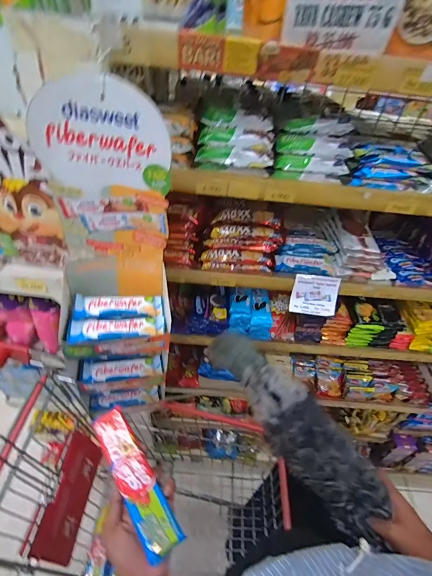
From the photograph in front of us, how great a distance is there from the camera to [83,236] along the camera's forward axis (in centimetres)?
45.5

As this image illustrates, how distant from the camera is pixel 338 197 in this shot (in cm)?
52.7

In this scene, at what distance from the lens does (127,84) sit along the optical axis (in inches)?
12.89

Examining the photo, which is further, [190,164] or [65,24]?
[190,164]

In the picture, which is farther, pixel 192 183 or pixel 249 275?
pixel 249 275

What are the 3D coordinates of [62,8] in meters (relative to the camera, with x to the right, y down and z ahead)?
(-0.185, -0.338, 0.381)

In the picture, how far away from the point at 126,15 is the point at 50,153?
7.79 inches

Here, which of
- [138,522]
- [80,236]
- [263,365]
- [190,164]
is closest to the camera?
[138,522]

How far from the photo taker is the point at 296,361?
0.998 metres

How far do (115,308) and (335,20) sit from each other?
465 mm

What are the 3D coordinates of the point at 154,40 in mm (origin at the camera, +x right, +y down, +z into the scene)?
(-78, -313, 400)

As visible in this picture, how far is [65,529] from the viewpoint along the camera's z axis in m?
0.685

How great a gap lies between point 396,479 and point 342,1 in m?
1.663

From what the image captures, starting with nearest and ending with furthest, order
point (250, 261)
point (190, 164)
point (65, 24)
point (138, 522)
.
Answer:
point (65, 24) → point (138, 522) → point (190, 164) → point (250, 261)

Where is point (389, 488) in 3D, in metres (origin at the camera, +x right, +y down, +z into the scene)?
(0.271, 0.313, 0.469)

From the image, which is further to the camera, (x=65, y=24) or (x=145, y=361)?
(x=145, y=361)

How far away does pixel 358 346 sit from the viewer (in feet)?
2.614

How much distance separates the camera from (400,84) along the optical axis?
16.75 inches

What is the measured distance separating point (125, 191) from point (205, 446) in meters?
1.163

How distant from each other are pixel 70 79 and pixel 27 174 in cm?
16.4

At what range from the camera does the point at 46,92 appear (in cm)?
33.4

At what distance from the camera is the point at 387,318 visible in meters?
0.739

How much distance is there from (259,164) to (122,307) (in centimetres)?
31.0
